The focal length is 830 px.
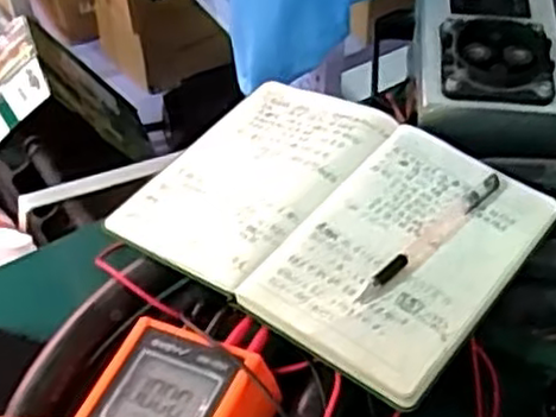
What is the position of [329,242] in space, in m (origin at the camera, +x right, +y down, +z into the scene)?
(0.037, 0.025, 0.597)

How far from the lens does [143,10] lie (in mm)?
1759

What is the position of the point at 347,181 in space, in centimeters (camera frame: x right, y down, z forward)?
(5.3, -2.1, 63.8)

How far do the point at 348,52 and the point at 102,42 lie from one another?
3.643 ft

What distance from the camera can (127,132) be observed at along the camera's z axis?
1420 mm

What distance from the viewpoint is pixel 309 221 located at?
2.011 feet

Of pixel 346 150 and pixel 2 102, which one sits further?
pixel 2 102

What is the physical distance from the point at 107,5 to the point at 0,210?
0.842 meters

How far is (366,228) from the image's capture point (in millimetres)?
607

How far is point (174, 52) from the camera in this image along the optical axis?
72.05 inches

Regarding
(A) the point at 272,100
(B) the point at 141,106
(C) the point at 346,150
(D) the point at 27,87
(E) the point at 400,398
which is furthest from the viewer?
(B) the point at 141,106

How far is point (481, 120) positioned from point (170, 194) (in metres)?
0.258

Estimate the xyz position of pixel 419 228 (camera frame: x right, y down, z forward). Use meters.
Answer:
(0.103, 0.015, 0.606)

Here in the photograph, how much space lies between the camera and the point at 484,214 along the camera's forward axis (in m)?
0.614

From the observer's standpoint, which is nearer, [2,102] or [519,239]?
[519,239]

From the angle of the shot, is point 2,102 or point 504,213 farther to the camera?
point 2,102

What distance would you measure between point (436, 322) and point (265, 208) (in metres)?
0.155

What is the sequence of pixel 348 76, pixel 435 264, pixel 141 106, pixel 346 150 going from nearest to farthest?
pixel 435 264 < pixel 346 150 < pixel 348 76 < pixel 141 106

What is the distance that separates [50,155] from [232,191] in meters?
0.639

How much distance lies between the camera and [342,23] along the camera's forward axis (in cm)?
79.5

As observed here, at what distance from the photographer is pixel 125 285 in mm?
610

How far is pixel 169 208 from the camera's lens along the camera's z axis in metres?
0.664

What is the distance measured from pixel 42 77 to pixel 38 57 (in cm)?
4.2
